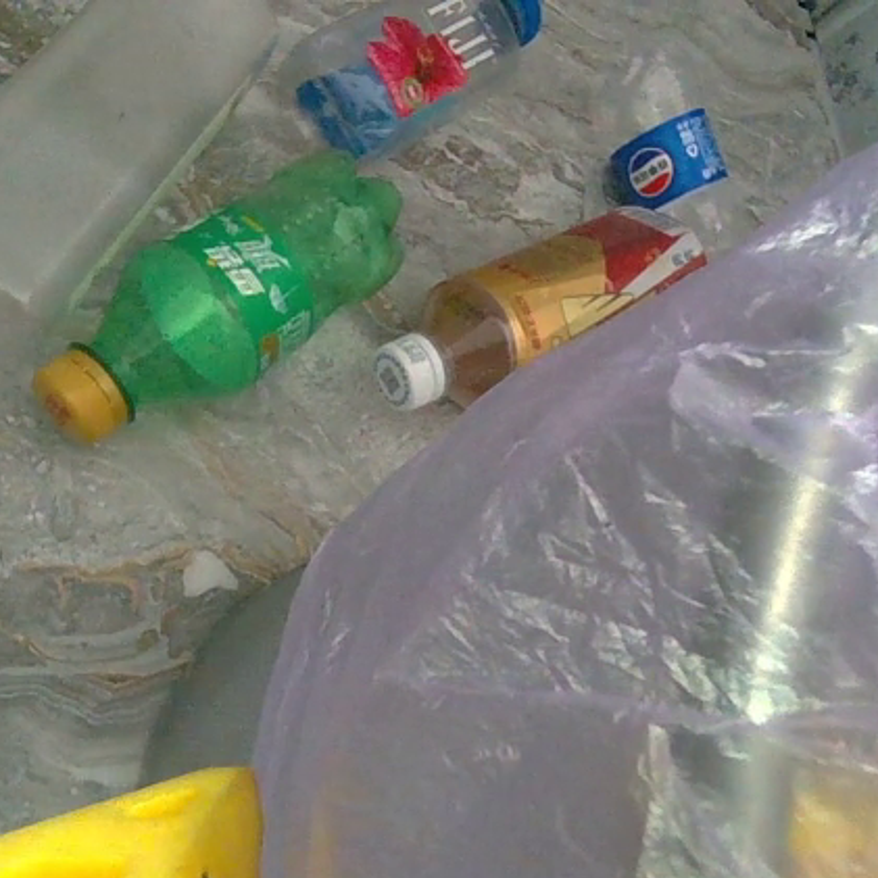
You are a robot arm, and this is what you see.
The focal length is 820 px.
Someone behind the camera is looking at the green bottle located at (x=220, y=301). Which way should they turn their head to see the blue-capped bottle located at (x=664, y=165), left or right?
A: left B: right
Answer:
B
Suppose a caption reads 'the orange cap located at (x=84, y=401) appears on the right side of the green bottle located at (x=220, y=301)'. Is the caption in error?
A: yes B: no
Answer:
A
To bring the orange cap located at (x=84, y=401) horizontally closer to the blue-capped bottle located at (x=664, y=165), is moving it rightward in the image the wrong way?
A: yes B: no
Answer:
B
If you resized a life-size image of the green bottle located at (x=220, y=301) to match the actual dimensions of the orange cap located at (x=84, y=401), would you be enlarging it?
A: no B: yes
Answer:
A
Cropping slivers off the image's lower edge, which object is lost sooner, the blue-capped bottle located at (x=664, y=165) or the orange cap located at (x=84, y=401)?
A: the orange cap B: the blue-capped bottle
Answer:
A
